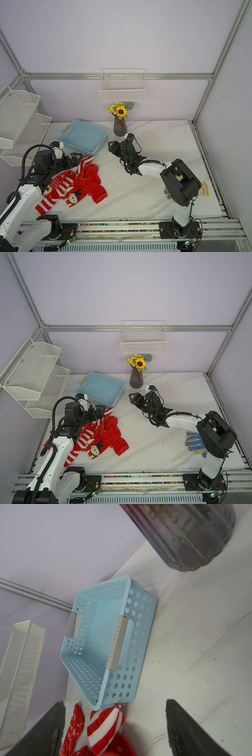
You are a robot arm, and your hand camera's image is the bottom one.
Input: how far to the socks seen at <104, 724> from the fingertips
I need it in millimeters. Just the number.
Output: 170
